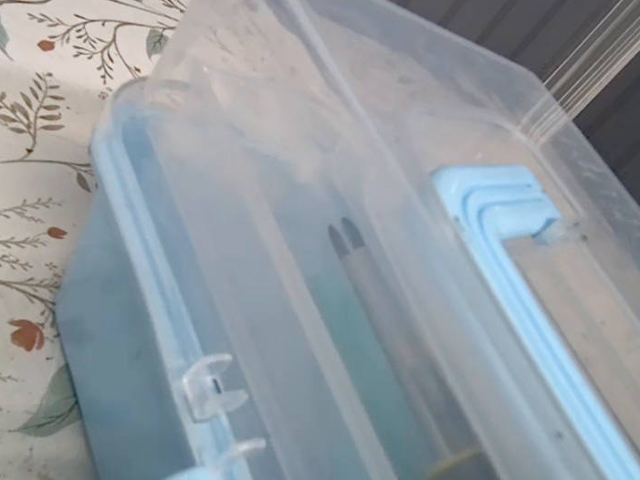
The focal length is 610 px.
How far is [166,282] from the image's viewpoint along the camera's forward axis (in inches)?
5.27

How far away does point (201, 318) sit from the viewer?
0.423ft

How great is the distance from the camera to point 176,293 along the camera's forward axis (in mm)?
133

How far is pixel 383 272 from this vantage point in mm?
119

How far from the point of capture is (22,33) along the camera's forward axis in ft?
0.962

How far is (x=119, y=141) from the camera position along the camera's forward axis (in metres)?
0.154

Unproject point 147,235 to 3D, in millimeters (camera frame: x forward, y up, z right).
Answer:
(140, 0, -40)

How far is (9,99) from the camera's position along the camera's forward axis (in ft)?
0.852

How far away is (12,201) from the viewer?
0.225 m

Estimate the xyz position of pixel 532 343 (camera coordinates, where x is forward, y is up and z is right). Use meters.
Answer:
(0.113, -0.018, 0.038)

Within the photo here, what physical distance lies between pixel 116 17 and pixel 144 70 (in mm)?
40

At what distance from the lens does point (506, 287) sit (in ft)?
0.398

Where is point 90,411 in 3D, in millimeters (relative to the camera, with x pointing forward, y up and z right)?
(178, -49, -70)
